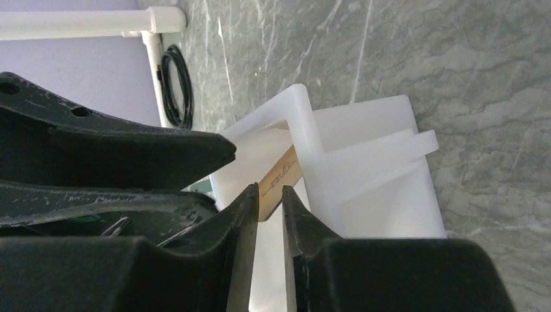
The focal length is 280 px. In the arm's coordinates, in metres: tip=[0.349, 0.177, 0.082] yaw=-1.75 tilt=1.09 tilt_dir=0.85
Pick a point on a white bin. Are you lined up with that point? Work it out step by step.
White bin: at (362, 149)
Spot straight below the gripper: (364, 161)
Error right in the picture ~ 0.040 m
Error up in the picture ~ 0.032 m
Picture right, in the arm's axes = (cos(yaw), sin(yaw)) = (cos(-1.75), sin(-1.75)) = (-0.178, -0.984)
Picture up, in the arm's axes = (-sin(yaw), cos(yaw)) = (0.984, -0.178)
Move = error right * picture right + error up * picture up = 0.040 * (-0.178, -0.984) + 0.032 * (0.984, -0.178) = (0.024, -0.045) m
Target = tip + move = (0.349, 0.177) + (0.024, -0.045) = (0.373, 0.132) m
Distance to move = sqrt(0.024**2 + (-0.045)**2) = 0.051 m
Lined up (within 0.02 m)? 0.051 >= 0.02, so no
